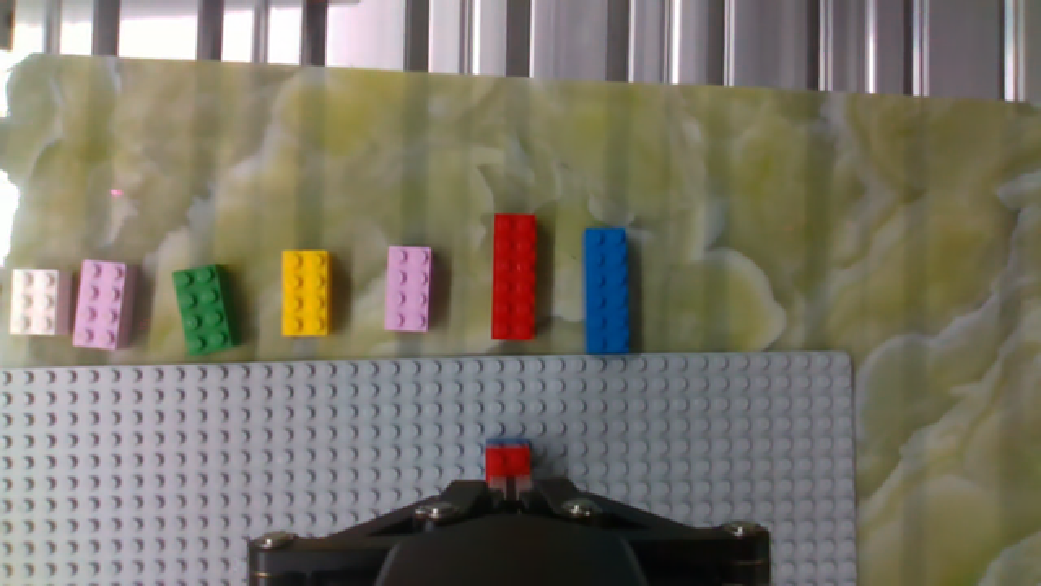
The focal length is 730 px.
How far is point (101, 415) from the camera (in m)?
0.270
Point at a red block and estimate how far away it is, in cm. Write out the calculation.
Pixel: (514, 225)
Edges: (512, 339), (515, 216)
Apparent span = sqrt((515 - 512)^2 + (339 - 216)^2) = 123 px
Real span ≈ 4.5 cm
Depth = focal length * real span / apparent span = 730 * 4.5 / 123 = 26.7 cm
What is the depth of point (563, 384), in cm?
27.7
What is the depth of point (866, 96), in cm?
28.8
